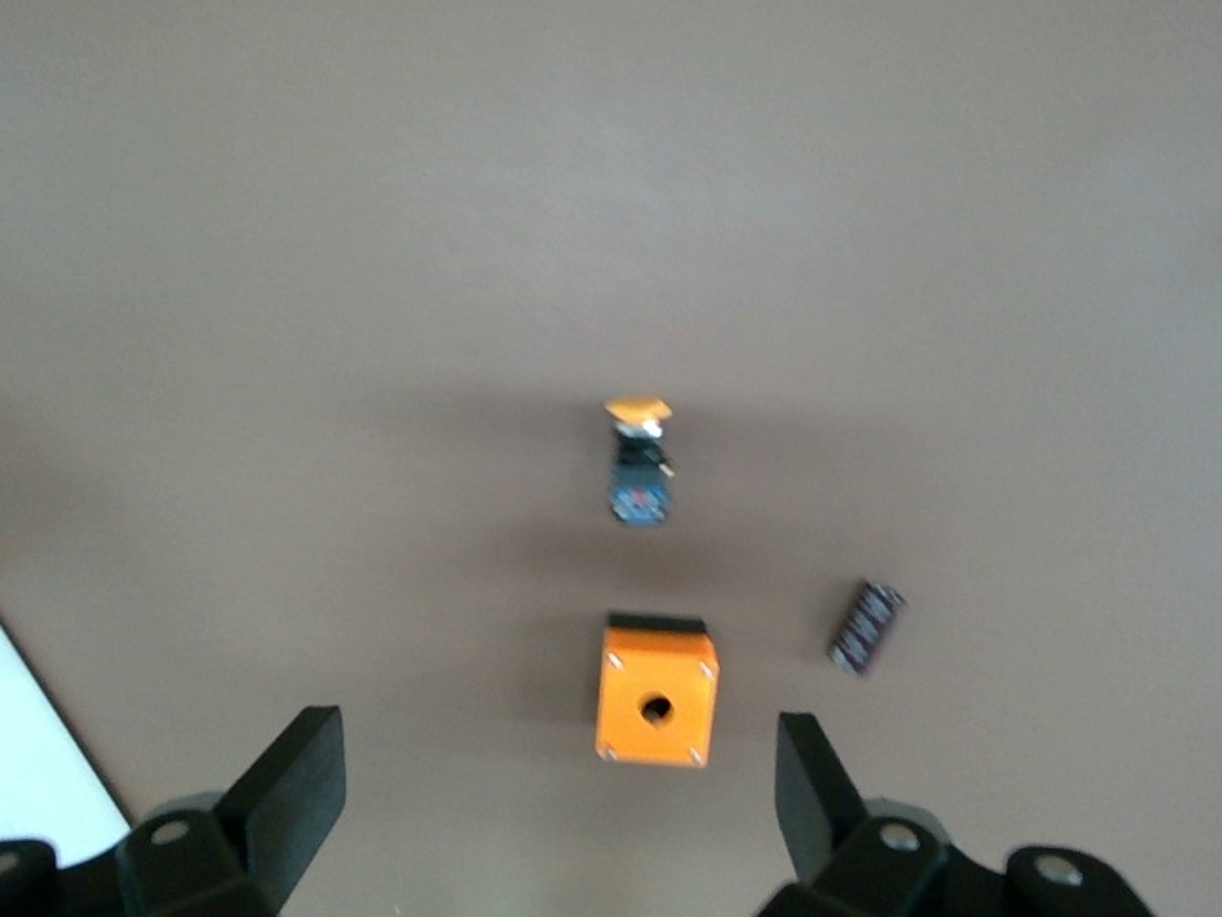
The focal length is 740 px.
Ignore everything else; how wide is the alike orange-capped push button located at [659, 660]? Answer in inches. 2.9
